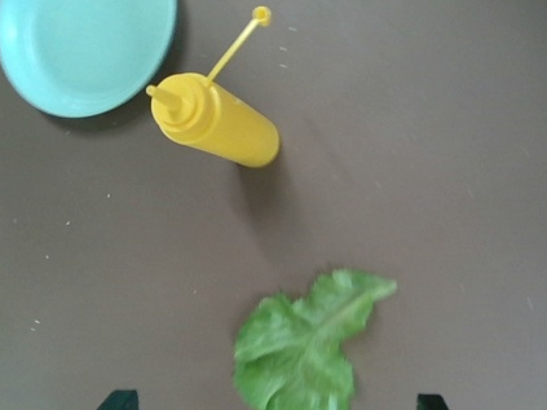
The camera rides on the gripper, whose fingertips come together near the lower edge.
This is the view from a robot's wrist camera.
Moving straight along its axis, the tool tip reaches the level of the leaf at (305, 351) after 27.0 centimeters.
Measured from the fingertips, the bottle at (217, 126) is 22.3 centimeters away.
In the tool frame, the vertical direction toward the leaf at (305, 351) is down.
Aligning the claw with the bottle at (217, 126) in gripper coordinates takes 5.3 centimeters left and 10.5 centimeters up.
